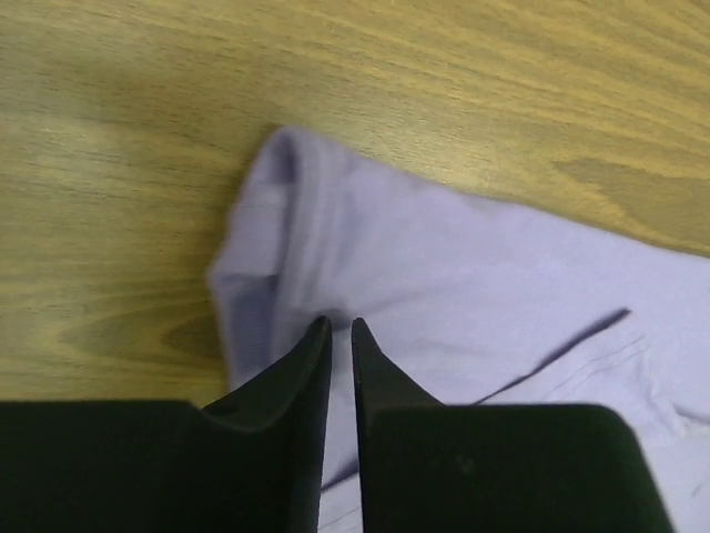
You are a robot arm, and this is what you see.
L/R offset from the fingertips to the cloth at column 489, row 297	6cm to the right
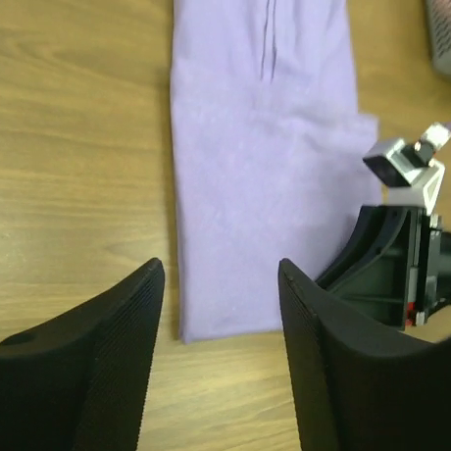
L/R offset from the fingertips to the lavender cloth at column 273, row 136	4cm to the right
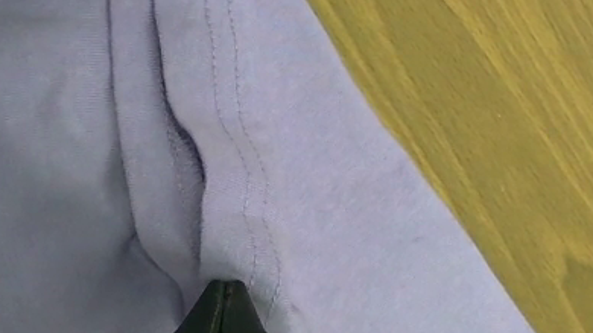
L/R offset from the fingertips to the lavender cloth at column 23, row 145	5cm to the left
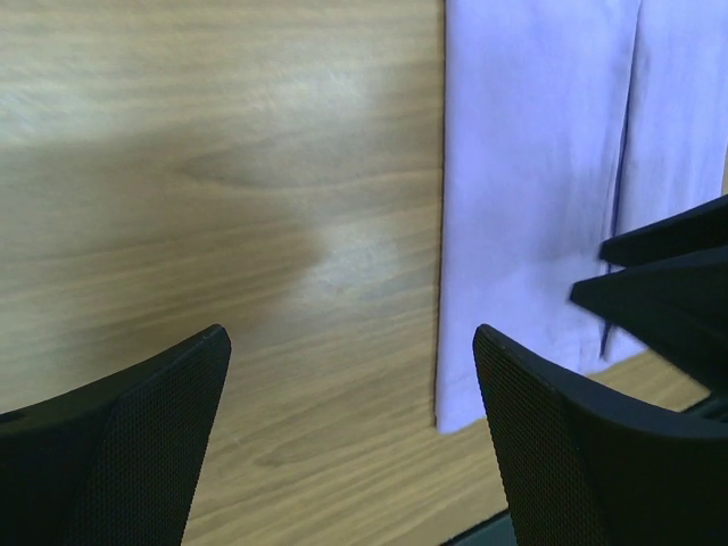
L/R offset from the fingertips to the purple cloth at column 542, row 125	10cm to the right
